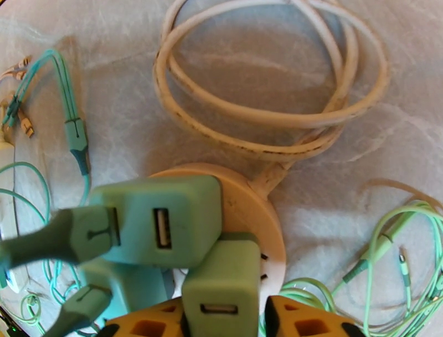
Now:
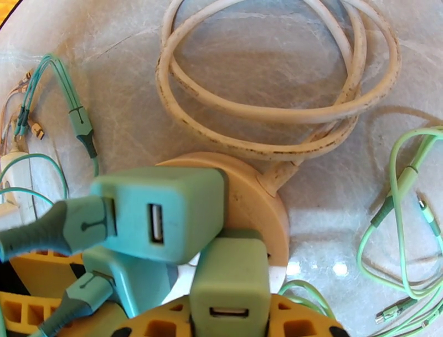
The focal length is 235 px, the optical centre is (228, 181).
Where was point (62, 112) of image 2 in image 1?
[56, 115]
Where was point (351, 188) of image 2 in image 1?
[331, 248]
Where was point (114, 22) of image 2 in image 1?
[126, 31]
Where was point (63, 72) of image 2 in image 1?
[64, 75]
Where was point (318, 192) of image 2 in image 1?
[300, 248]
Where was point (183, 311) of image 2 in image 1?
on the gripper
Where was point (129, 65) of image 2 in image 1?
[136, 86]
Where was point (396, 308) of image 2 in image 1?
out of view
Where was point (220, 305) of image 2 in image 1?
moved
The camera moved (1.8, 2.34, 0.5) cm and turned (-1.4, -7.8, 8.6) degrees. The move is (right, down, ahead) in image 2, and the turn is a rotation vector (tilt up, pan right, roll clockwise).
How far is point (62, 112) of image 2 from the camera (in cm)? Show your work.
Match in image 1: (56, 115)
Lens distortion: too large to triangulate
Estimated depth ~ 15.7 cm
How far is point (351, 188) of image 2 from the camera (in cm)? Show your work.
Match in image 1: (331, 248)
Lens distortion: too large to triangulate
Estimated depth ~ 11.9 cm
